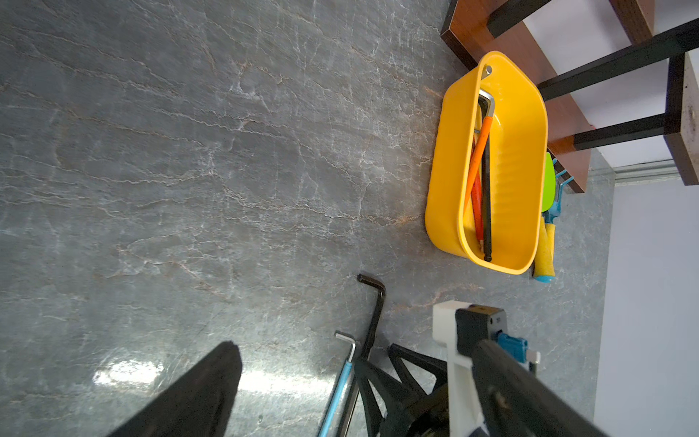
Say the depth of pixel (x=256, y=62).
That's 223 millimeters.
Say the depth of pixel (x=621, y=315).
That's 594 millimeters.
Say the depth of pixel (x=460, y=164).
That's 269 millimeters.
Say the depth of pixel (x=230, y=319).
That's 210 millimeters.
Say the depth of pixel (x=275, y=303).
That's 227 millimeters.
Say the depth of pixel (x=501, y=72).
That's 318 millimeters.
